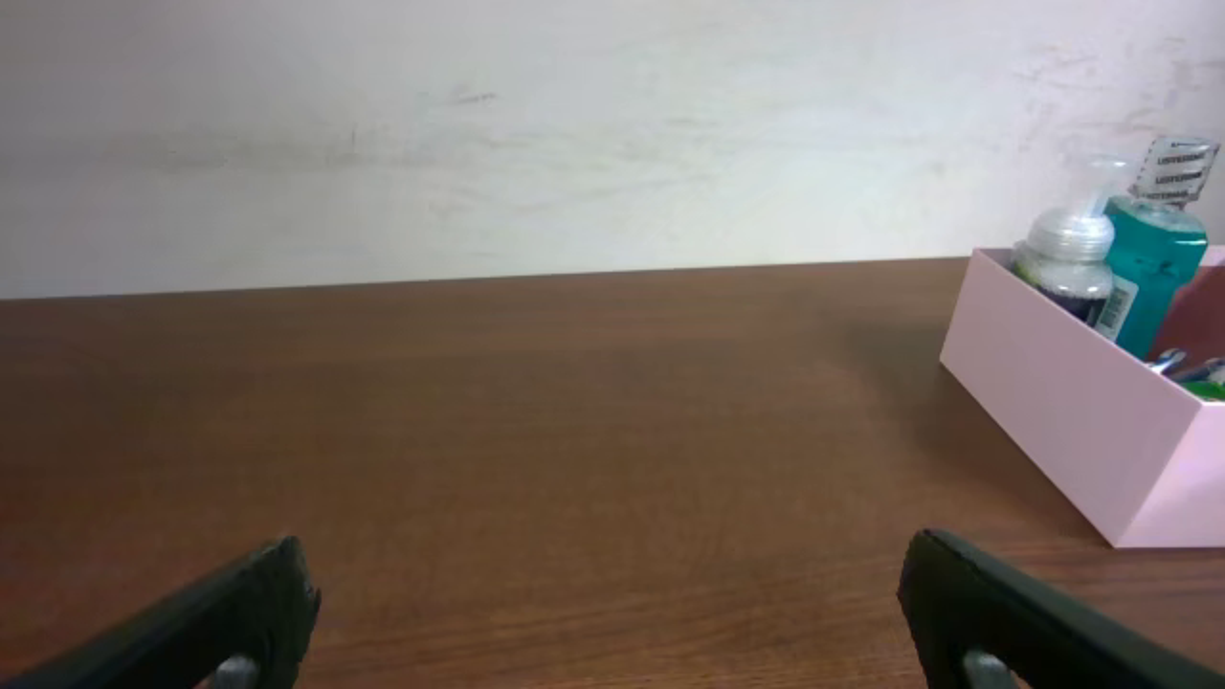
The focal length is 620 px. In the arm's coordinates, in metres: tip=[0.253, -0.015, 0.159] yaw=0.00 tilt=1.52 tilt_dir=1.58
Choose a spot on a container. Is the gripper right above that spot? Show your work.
Container: pixel (1120, 437)
Going straight down, the gripper lands: below the image
Offset right in the image ≈ 0.259 m
Offset up in the image ≈ 0.187 m
Image right, in the arm's axes = (cos(yaw), sin(yaw)) = (cos(0.00), sin(0.00)) = (1.000, 0.000)
Image up, in the arm's axes = (-sin(yaw), cos(yaw)) = (0.000, 1.000)
Move = offset right × image right + offset up × image up = 0.259 × (1.000, 0.000) + 0.187 × (0.000, 1.000) = (0.259, 0.187) m
Goal = tip + move = (0.253, -0.015) + (0.259, 0.187) = (0.512, 0.172) m
Distance to move = √(0.259² + 0.187²) = 0.319 m
Lined up (within 0.02 m)? 0.319 ≥ 0.02, so no
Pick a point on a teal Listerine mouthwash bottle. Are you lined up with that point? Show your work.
Teal Listerine mouthwash bottle: pixel (1158, 247)
Going straight down, the gripper lands: below the image
Offset right in the image ≈ 0.315 m
Offset up in the image ≈ 0.276 m
Image right, in the arm's axes = (cos(yaw), sin(yaw)) = (cos(0.00), sin(0.00)) = (1.000, 0.000)
Image up, in the arm's axes = (-sin(yaw), cos(yaw)) = (0.000, 1.000)
Move = offset right × image right + offset up × image up = 0.315 × (1.000, 0.000) + 0.276 × (0.000, 1.000) = (0.315, 0.276) m
Goal = tip + move = (0.253, -0.015) + (0.315, 0.276) = (0.568, 0.261) m
Distance to move = √(0.315² + 0.276²) = 0.419 m
Lined up (within 0.02 m)? 0.419 ≥ 0.02, so no
